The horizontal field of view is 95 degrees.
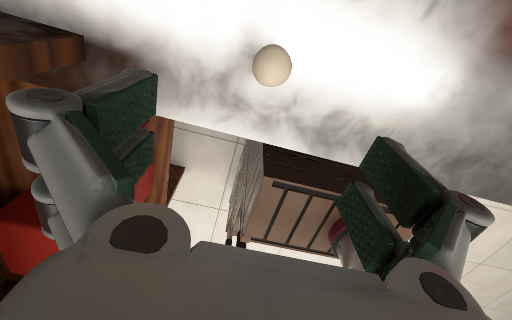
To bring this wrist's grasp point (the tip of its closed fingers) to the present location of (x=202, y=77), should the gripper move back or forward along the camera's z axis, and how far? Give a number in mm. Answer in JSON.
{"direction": "forward", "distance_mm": 250}

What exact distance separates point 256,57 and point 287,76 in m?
0.052

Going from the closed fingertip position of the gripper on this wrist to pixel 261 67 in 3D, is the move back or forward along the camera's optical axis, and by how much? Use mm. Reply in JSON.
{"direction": "forward", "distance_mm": 204}

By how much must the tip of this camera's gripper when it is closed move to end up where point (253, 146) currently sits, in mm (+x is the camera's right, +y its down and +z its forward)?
(-13, -52, 880)

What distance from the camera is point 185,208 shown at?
1.821 m

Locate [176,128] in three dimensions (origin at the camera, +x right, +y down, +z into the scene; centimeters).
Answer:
(-49.5, -19.6, 146.8)

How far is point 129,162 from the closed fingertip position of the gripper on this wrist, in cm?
6.4

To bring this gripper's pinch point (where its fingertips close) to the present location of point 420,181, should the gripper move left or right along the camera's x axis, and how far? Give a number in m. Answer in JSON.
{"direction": "right", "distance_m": 0.061}

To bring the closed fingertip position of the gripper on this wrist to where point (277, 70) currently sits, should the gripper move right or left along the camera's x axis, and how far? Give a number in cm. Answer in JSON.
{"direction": "right", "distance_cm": 2.8}

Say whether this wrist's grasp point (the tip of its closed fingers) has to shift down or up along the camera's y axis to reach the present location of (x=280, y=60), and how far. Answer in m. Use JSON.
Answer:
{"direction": "up", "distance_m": 0.133}

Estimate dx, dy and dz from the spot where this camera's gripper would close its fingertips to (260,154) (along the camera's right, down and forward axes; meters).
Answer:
(0.012, -0.011, 0.611)

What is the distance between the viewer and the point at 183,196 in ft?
5.768

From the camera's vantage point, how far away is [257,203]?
2.130ft

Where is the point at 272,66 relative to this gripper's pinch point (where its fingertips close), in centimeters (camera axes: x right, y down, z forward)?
(2.0, -12.4, 20.0)

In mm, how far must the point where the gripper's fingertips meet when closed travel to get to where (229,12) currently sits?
289

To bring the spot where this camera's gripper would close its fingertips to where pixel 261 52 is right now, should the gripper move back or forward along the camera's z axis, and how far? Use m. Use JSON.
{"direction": "forward", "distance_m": 0.205}

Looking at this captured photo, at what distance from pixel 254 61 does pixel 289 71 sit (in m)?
0.053

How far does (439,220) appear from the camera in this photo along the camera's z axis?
6.9 cm

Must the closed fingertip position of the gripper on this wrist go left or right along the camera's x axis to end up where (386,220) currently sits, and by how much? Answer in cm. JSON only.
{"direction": "right", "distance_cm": 6.0}

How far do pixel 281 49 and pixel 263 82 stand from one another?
5.1 cm
